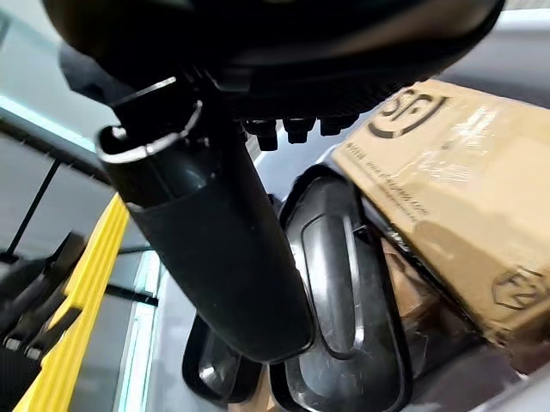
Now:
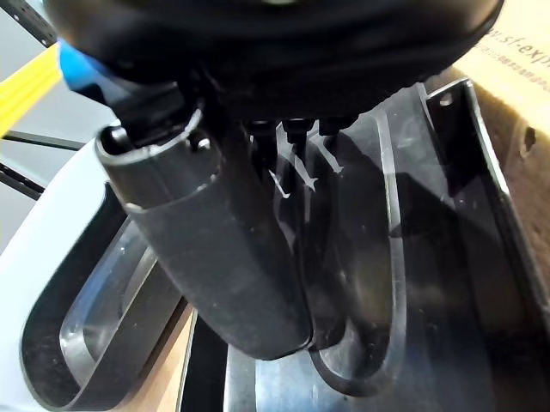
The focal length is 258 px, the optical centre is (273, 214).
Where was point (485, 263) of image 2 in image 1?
[390, 294]
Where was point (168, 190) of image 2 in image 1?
on the gripper
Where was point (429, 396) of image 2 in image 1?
[383, 352]
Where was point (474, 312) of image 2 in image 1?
[391, 314]
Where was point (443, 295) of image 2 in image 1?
[380, 310]
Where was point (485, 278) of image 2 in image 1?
[392, 300]
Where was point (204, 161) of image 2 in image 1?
on the gripper
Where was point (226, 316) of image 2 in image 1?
on the gripper
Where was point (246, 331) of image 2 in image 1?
on the gripper
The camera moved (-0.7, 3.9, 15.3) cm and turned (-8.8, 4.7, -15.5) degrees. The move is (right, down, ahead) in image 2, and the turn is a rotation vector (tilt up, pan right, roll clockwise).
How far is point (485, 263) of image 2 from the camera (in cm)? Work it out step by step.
In image 1: (390, 294)
Lens distortion: small
With the camera's turn undone = (390, 294) rotated by (8.8, -4.7, 15.5) degrees = (343, 274)
Disparity in x = 343 - 485 = -142 px
Pixels from centre = 343 - 273 = 70 px
Depth = (focal length × move right - pixels from centre × move ahead) / disparity = (258 × (-0.7) - 70 × 15.3) / (-142) = (-180.6 - 1071) / (-142) = -1251.6 / (-142) = 8.8 cm
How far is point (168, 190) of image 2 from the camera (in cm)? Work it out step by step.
In image 1: it moves with the camera, so can't triangulate
Depth ≈ 5.7 cm
